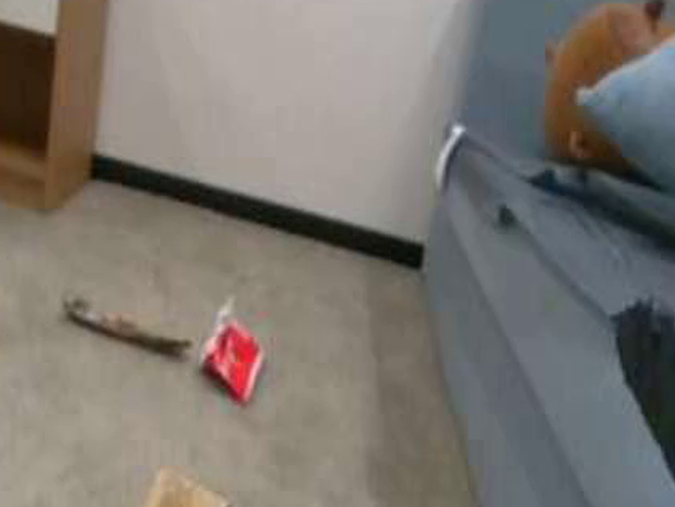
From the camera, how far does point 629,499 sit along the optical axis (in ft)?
1.964

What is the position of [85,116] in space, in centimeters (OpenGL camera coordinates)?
(-58.0, 23.6, -175.4)

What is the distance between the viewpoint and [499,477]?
951 mm

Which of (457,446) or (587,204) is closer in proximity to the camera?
(587,204)

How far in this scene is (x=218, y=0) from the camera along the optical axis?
6.016 feet

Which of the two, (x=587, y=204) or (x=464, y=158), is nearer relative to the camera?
(x=587, y=204)

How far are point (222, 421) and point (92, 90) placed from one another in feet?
3.129

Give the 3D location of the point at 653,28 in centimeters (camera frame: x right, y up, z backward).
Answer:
(53.8, 28.9, -145.2)

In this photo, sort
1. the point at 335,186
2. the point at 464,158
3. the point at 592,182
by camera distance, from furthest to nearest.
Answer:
the point at 335,186, the point at 464,158, the point at 592,182

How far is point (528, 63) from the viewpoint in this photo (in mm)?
1714

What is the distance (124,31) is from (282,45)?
379 millimetres

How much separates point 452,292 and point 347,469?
404mm

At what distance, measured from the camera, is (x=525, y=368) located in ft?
2.918

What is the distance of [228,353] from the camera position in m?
1.168

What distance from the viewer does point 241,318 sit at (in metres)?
1.385

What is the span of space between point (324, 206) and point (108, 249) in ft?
1.940

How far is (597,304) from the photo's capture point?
2.388 ft

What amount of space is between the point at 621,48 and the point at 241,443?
80.2cm

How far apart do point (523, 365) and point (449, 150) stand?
0.624 meters

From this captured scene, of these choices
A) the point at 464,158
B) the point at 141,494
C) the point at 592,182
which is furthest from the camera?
the point at 464,158

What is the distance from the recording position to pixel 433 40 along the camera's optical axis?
72.94 inches

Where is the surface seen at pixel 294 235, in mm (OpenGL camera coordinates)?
(-112, 32, -1917)
